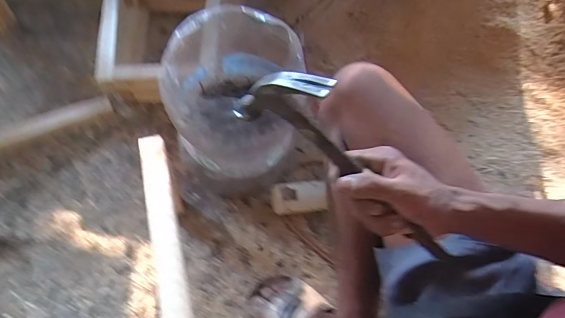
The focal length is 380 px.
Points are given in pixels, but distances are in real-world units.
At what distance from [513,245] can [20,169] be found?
0.90 metres

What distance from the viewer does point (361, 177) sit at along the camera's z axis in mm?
355

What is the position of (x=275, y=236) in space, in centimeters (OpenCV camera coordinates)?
(-1.5, 15.8, 77.4)

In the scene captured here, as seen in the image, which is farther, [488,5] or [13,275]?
[488,5]

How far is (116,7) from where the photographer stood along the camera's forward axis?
2.929ft

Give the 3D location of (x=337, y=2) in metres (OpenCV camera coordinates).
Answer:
(0.138, -0.401, 0.973)

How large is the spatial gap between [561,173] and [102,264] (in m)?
1.03

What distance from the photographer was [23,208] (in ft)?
2.47

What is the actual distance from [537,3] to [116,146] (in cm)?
121.9

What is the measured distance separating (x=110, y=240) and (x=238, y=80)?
1.363ft

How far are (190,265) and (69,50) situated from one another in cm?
65.5

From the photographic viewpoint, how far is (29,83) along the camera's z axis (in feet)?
2.94

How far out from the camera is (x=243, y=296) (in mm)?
708

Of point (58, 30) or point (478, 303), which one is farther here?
point (58, 30)

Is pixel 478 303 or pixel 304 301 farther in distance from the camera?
pixel 304 301

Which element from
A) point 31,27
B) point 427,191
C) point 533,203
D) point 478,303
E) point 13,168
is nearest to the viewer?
point 427,191

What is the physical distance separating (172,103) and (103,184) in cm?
33.8

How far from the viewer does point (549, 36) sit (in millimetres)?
1092

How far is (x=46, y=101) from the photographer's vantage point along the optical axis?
878 mm

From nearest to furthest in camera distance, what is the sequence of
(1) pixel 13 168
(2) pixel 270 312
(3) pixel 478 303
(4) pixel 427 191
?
(4) pixel 427 191 → (3) pixel 478 303 → (2) pixel 270 312 → (1) pixel 13 168

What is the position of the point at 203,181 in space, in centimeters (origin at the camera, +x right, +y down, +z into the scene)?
(-17.1, 4.8, 80.4)

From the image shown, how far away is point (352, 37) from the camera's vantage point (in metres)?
1.02

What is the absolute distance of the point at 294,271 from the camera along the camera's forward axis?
742mm
